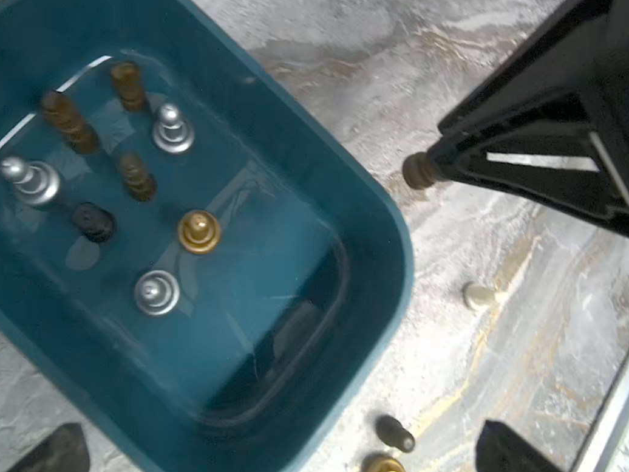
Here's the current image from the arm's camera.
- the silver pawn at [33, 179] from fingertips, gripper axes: Left: 5.5 inches, up: 0.1 inches and forward: 5.8 inches
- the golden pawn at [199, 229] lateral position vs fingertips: Left: 2.0 inches
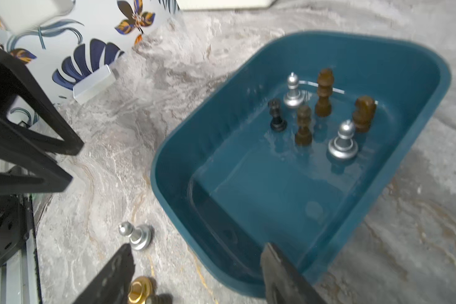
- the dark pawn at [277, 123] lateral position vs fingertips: Right: 3.6 inches
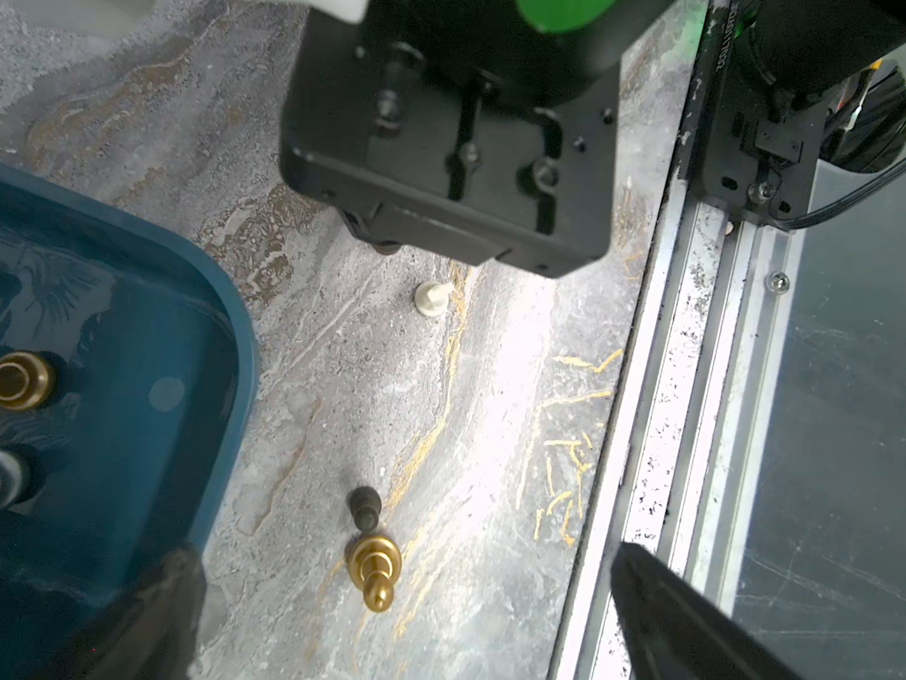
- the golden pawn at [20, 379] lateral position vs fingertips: Left: 6.6 inches
